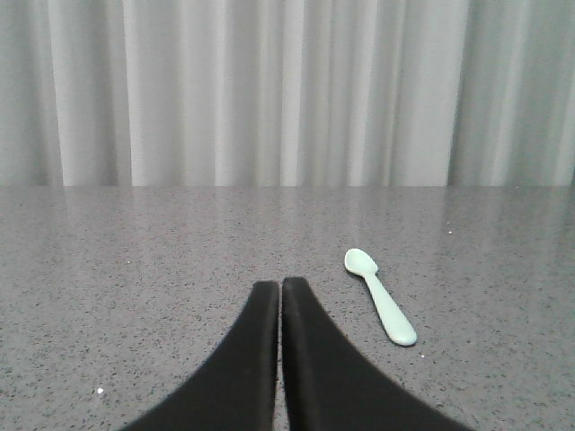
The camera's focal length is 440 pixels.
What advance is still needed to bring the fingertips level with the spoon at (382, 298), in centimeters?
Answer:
23.3 centimeters.
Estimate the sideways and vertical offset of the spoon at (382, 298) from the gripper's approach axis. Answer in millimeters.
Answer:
96 millimeters to the right, then 158 millimeters down.
